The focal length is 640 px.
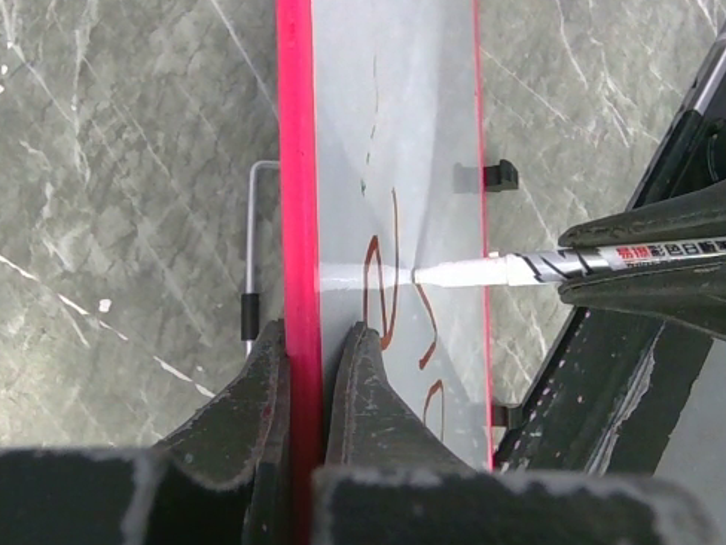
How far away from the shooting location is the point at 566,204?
45.5 cm

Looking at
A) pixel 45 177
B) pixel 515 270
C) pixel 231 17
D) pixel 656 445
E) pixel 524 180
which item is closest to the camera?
pixel 515 270

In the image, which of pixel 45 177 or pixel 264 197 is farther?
pixel 264 197

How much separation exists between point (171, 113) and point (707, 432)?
1.478ft

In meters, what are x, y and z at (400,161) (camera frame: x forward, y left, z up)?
(0.190, -0.011, 0.033)

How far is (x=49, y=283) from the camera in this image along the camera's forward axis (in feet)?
1.071

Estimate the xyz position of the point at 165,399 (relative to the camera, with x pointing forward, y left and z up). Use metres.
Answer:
(0.347, 0.107, -0.069)

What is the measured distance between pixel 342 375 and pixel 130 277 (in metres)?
0.263

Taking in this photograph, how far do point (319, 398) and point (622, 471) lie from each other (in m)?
0.429

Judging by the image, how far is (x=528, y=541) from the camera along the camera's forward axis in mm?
33

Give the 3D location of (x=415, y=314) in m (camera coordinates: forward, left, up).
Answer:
(0.204, -0.017, -0.013)

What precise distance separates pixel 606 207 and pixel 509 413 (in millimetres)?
167

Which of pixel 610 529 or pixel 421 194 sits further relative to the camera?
pixel 421 194

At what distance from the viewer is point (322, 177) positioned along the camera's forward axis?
0.417 ft

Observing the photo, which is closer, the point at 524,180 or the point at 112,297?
the point at 112,297

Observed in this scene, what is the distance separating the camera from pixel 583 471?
44.9 cm

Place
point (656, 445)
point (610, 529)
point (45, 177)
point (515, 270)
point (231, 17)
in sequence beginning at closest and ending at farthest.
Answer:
point (610, 529) < point (515, 270) < point (45, 177) < point (231, 17) < point (656, 445)

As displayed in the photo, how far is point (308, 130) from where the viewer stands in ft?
0.401

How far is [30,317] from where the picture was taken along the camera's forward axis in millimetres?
322

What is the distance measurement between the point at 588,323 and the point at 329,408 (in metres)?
0.397

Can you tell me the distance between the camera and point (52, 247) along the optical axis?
327mm

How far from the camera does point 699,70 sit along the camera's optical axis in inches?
20.11

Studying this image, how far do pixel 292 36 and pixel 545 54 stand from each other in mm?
377
